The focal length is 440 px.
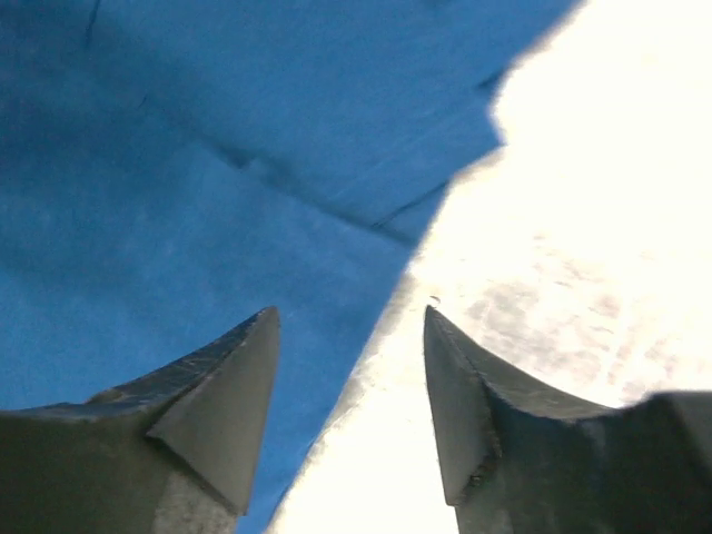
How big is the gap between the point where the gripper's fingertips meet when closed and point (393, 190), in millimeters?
90

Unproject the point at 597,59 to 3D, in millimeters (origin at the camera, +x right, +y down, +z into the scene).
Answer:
(114, -101, 212)

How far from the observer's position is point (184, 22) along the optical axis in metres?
0.208

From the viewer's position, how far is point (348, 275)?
22.4 cm

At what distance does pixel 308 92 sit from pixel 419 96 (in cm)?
5.4

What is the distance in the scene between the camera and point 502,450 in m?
0.063

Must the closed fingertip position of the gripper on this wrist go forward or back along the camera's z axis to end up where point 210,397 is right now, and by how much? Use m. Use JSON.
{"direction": "back", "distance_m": 0.063}

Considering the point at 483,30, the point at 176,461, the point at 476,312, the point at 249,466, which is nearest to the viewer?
the point at 176,461

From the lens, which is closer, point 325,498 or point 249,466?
point 249,466

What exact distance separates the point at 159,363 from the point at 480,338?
6.71 inches

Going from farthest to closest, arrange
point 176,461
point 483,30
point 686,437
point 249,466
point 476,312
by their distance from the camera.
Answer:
1. point 476,312
2. point 483,30
3. point 249,466
4. point 176,461
5. point 686,437

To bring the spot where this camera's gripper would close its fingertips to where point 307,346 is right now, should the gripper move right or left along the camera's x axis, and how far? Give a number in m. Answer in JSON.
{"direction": "left", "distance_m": 0.025}

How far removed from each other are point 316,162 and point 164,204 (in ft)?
0.254

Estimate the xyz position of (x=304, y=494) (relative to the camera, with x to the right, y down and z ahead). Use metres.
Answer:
(-0.035, 0.132, 0.249)

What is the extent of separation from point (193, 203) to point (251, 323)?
4.37 inches

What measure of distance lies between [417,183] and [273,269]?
3.33 inches

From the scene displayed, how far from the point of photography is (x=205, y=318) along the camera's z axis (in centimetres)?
22.4

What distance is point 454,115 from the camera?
21.1cm

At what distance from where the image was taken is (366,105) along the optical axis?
0.212 meters

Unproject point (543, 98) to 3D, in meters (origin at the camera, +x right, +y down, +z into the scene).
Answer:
(0.088, -0.082, 0.215)

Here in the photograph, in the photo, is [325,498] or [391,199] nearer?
[391,199]

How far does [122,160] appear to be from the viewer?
0.213 m

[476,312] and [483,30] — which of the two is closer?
[483,30]

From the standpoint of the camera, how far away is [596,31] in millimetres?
210

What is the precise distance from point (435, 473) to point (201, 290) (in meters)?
0.164

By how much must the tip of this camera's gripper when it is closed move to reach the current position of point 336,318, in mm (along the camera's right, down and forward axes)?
(-9, 10, 79)

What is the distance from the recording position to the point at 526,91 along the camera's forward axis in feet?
0.704
